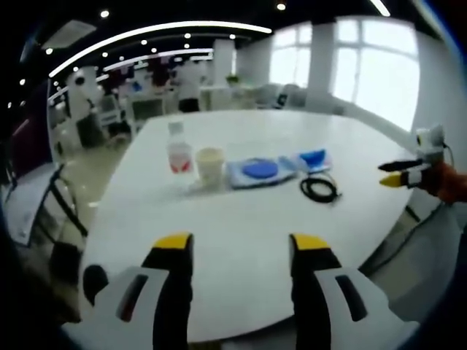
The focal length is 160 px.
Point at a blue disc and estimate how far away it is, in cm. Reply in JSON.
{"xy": [263, 169], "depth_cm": 44.6}
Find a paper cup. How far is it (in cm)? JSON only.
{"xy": [209, 158], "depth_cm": 35.4}
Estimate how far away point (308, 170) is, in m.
0.460
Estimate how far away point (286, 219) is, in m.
0.313
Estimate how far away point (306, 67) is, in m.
2.640
